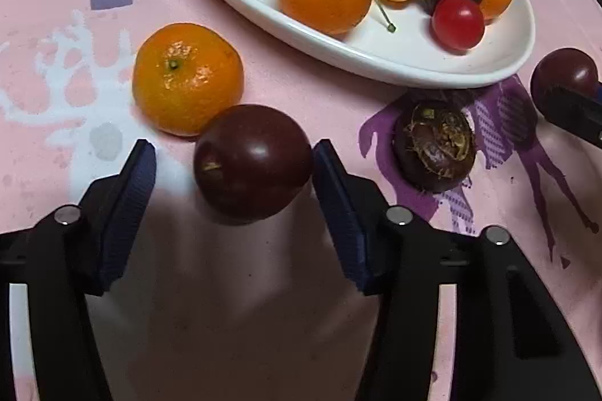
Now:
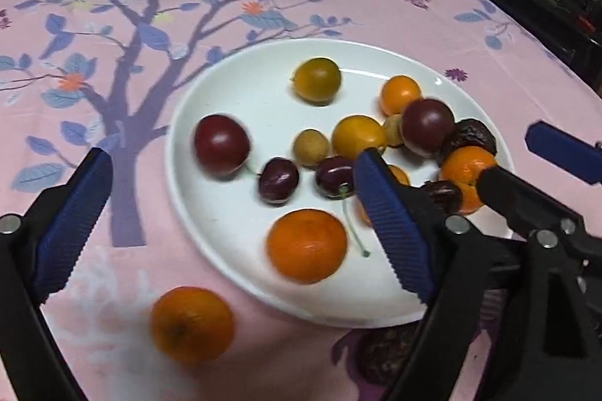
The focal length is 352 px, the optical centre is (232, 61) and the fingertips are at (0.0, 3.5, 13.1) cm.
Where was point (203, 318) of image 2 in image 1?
[203, 52]
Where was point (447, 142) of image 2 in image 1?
out of view
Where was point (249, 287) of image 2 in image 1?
[263, 11]
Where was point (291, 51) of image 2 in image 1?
out of view
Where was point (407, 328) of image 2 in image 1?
[448, 106]
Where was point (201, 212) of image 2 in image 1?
out of view
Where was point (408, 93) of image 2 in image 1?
out of view
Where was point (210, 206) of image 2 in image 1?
out of view
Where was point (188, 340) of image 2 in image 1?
[183, 74]
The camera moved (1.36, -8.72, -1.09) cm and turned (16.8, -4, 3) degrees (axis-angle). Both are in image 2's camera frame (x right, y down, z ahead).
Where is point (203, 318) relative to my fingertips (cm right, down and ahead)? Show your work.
In image 1: (203, 52)
Lens distortion: too large to triangulate
Depth by eye ≈ 13.1 cm
Right of the camera ≈ -1.3 cm
Down from the camera ≈ 12.0 cm
Offset = (right, down, depth) - fingertips = (-1.3, 12.0, 13.1) - (0.0, 3.5, 13.1) = (-1.3, 8.5, 0.0) cm
Between the fingers? no
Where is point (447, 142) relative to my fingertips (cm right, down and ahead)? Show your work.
In image 1: out of view, so can't triangulate
Depth by eye ≈ 21.6 cm
Right of the camera ≈ 15.6 cm
Down from the camera ≈ 5.9 cm
Offset = (right, down, depth) - fingertips = (15.6, 5.9, 21.6) - (0.0, 3.5, 13.1) = (15.6, 2.4, 8.5) cm
Between the fingers? no
